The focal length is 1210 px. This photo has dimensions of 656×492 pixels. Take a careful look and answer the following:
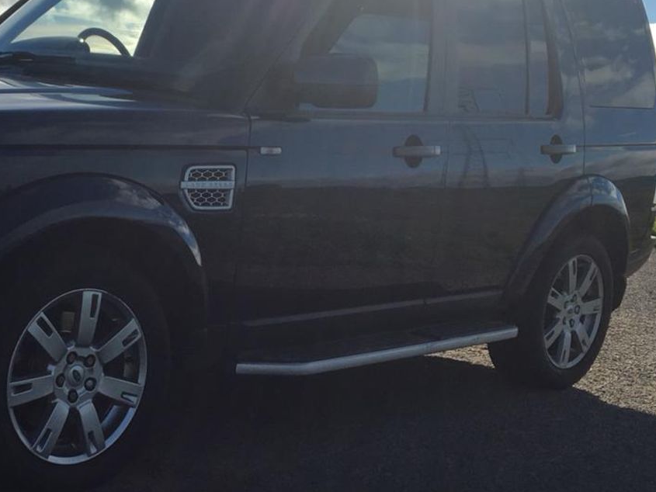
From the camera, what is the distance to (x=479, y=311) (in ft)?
19.0

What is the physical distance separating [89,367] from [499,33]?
280cm

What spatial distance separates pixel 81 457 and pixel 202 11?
6.22 ft

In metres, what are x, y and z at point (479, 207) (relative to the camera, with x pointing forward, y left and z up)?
(5.58, -0.67, 0.17)

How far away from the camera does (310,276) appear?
4715mm

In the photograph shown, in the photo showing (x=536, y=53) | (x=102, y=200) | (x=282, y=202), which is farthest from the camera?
(x=536, y=53)

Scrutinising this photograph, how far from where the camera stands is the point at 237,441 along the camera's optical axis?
499 centimetres

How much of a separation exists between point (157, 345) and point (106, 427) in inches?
13.0

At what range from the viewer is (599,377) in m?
7.26

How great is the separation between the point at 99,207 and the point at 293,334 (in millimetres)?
1176

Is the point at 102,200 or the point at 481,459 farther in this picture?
the point at 481,459

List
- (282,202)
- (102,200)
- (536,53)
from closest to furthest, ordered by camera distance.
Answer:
(102,200)
(282,202)
(536,53)

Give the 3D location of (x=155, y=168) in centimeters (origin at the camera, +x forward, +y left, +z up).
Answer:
(408, 58, 26)

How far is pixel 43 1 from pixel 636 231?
11.5 feet

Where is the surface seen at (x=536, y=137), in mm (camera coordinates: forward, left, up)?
(5967, -982, 510)

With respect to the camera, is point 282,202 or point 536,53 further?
point 536,53

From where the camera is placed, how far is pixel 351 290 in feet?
16.2

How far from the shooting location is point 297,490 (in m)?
4.44

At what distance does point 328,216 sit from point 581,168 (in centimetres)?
207

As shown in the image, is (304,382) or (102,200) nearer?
(102,200)

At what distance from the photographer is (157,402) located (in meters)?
4.15

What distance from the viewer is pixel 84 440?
3.99 metres

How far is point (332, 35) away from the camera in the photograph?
16.0 ft
